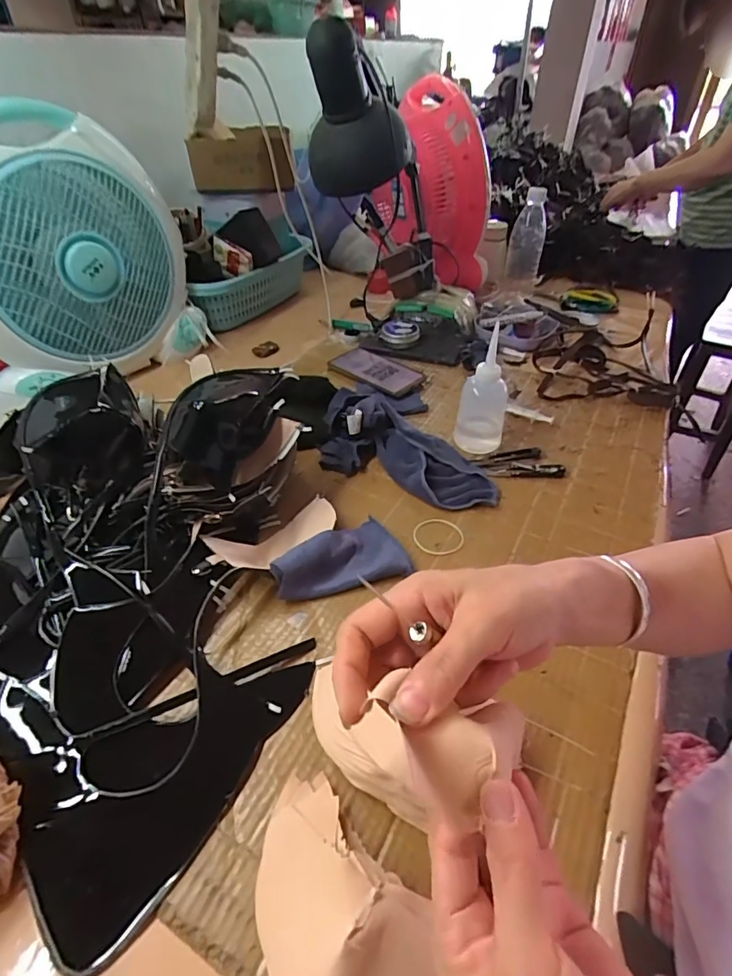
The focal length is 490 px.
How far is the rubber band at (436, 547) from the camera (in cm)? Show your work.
Opposite edges: (412, 537), (464, 537)
Real size ≈ 6.0 cm
Size in the image = 464 - 412 = 52 px
Depth = focal length * real size / size in the image = 490 * 6.0 / 52 = 56.5 cm
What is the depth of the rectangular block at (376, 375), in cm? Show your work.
Opposite edges: (340, 355), (417, 388)
Real size ≈ 13.9 cm
Size in the image = sqrt((417 - 340)^2 + (388 - 355)^2) = 84 px
Depth = focal length * real size / size in the image = 490 * 13.9 / 84 = 81.1 cm
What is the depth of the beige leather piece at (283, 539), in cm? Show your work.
Opposite edges: (211, 562), (336, 516)
Real size ≈ 14.4 cm
Size in the image = sqrt((336 - 211)^2 + (562 - 516)^2) = 133 px
Depth = focal length * real size / size in the image = 490 * 14.4 / 133 = 53.1 cm
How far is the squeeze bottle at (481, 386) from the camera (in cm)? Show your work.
Opposite edges: (498, 321), (474, 456)
Real size ≈ 17.7 cm
Size in the image = sqrt((498 - 474)^2 + (456 - 321)^2) = 137 px
Depth = focal length * real size / size in the image = 490 * 17.7 / 137 = 63.3 cm
